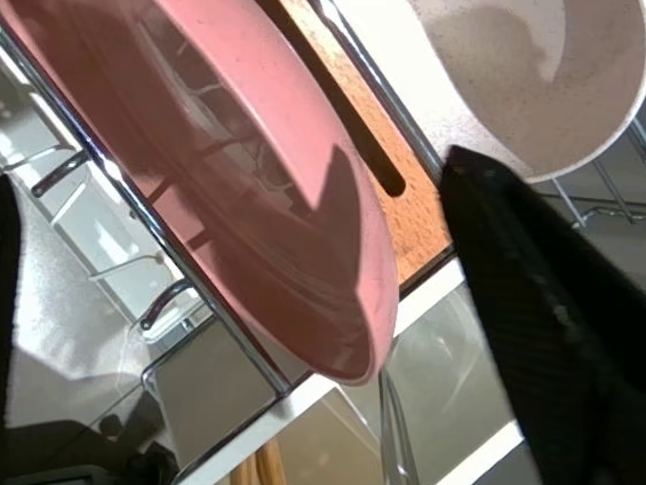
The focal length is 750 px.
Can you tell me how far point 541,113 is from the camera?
12.56 inches

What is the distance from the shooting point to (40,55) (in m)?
0.25

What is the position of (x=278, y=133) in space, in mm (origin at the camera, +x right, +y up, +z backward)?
(-10, 24, -165)

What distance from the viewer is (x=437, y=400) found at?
13.33 inches

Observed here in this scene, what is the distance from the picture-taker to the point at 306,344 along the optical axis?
27.0cm

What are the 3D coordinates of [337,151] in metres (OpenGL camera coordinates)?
(0.003, 0.021, -0.177)

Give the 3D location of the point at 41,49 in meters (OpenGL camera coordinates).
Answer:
(-0.100, 0.069, -0.253)

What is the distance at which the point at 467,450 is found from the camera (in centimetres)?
31.8

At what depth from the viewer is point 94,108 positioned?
0.879ft

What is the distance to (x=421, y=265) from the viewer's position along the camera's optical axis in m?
0.31

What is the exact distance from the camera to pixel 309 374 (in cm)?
28.8

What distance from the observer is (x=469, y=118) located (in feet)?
1.10
